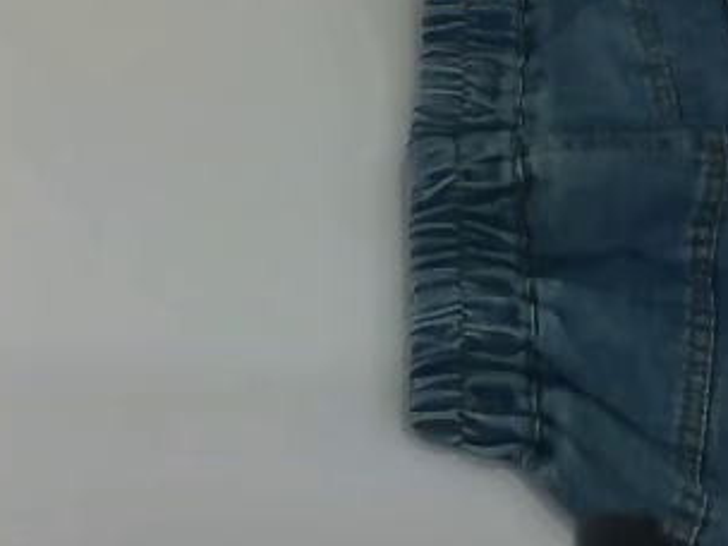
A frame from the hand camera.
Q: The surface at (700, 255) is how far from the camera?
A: approx. 52.1 centimeters
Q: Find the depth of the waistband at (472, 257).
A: approx. 51.9 centimeters
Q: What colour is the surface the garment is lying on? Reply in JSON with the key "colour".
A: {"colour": "white"}
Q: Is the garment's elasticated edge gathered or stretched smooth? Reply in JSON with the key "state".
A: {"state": "gathered"}
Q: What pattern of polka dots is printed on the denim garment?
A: No polka dots; the denim is plain.
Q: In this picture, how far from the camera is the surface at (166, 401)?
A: approx. 49.2 centimeters
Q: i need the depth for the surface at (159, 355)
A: approx. 50.2 centimeters
